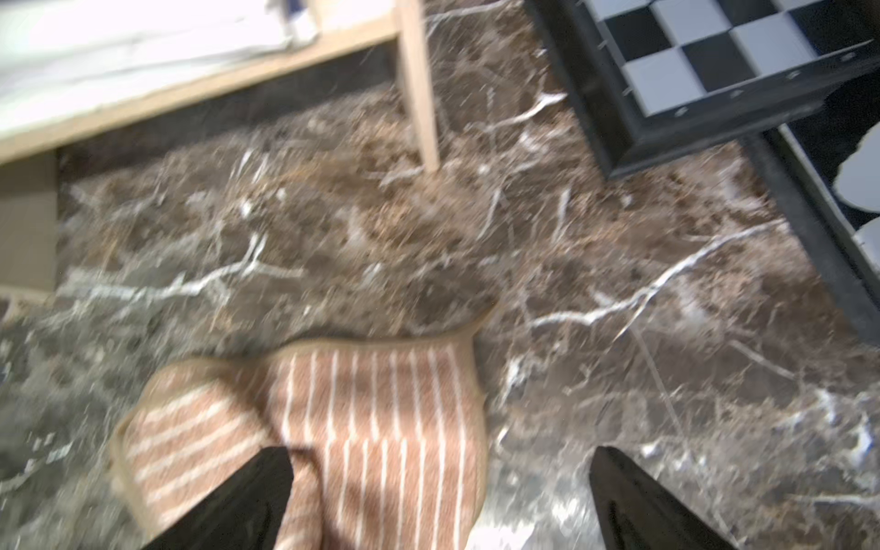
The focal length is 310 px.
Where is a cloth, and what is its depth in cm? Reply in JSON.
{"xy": [372, 419], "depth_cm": 21.0}
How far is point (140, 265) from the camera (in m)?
0.244
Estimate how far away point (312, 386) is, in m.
0.217
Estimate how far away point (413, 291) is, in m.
0.228
